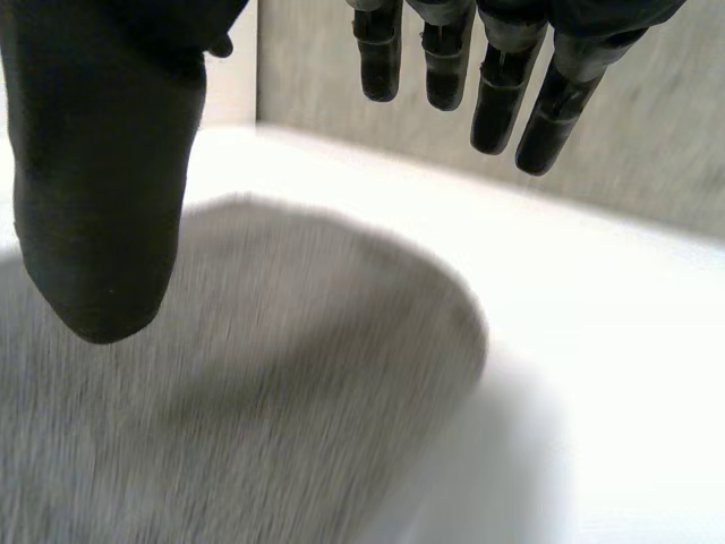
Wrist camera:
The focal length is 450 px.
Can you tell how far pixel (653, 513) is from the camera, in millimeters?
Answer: ~256 millimeters
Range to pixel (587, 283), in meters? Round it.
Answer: ~0.52 meters
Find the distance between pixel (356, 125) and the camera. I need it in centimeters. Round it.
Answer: ~79 centimeters
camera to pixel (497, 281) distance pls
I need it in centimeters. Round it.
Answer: ~47 centimeters
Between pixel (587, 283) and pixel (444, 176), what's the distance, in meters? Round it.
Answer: ~0.28 meters
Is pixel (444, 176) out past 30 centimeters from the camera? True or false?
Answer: true
